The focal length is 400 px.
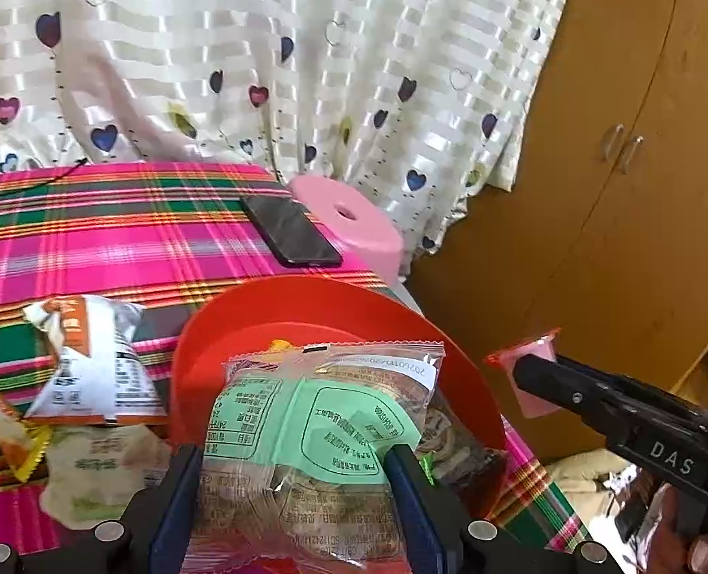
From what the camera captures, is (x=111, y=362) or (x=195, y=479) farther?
(x=111, y=362)

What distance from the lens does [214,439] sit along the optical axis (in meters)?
0.103

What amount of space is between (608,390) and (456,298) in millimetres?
971

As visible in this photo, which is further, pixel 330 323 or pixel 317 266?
pixel 317 266

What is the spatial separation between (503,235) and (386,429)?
3.201ft

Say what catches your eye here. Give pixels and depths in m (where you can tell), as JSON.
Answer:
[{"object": "pale green packet", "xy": [99, 475], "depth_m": 0.152}, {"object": "red bowl", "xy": [203, 364], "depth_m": 0.254}, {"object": "green label", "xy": [327, 455], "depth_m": 0.101}, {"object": "wooden wardrobe", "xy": [651, 144]}, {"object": "white-orange packet", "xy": [93, 364], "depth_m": 0.181}, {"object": "pink cup", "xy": [534, 404], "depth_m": 0.187}]

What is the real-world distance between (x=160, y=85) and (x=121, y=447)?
56.3cm

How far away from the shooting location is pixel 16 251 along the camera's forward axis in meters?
0.282

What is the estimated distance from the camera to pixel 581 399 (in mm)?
160

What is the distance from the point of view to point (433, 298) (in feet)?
3.820

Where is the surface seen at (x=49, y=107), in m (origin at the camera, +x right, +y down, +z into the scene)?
(-0.474, -0.327, 0.468)

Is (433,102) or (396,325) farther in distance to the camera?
(433,102)

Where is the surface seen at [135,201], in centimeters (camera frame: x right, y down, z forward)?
(-25.8, -11.4, 42.7)

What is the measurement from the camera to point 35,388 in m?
0.190

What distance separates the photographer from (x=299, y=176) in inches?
31.01

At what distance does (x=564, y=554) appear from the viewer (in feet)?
0.214

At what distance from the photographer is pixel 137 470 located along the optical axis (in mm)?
165

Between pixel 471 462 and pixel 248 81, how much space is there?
0.715 m
